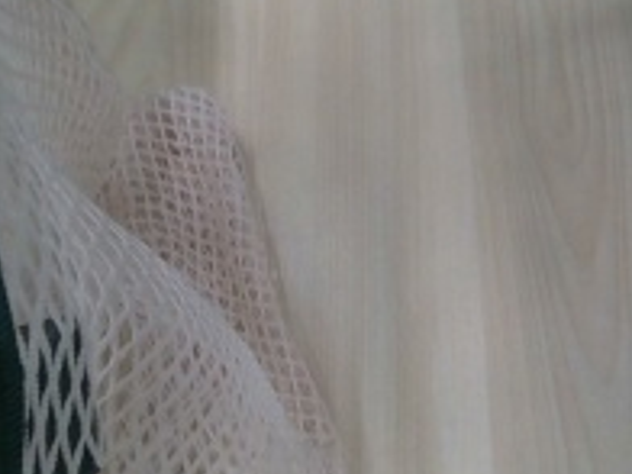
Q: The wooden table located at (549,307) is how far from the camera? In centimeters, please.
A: 23.0 cm.
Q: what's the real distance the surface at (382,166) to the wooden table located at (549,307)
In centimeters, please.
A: 8.1 cm.
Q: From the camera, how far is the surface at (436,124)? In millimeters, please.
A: 270 mm.
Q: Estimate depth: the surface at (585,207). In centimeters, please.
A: 24.5 cm.
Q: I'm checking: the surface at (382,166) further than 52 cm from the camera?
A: No.
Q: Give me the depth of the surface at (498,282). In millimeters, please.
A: 237 mm.
